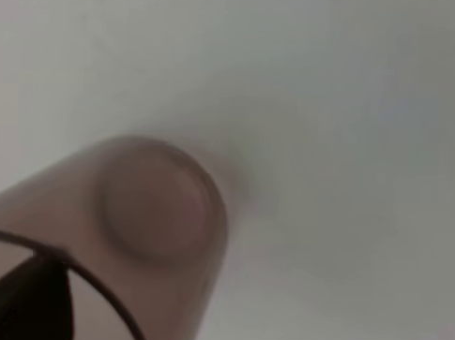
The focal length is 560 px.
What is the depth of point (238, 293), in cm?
21.2
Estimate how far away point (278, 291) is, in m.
0.210
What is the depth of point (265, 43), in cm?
18.9
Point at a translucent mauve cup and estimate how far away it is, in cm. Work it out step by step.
Position in the image: (150, 240)
Edges: (20, 183), (215, 277)
Apparent size = √((215 - 20)² + (277 - 183)²) = 216 px
True size ≈ 7.7 cm
Distance = focal length · true size / apparent size = 560 · 7.7 / 216 = 20.0 cm
